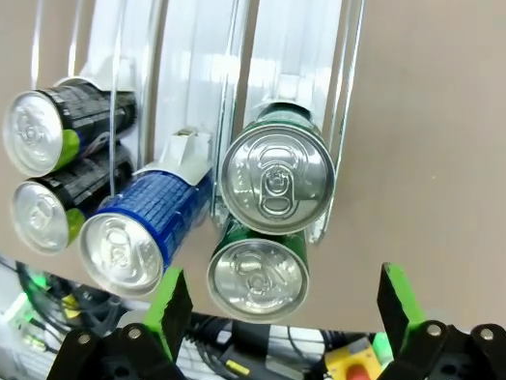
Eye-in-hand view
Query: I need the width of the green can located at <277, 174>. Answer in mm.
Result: 51 mm.
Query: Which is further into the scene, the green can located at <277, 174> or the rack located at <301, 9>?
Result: The rack.
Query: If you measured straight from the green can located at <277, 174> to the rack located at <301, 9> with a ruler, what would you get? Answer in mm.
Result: 165 mm.
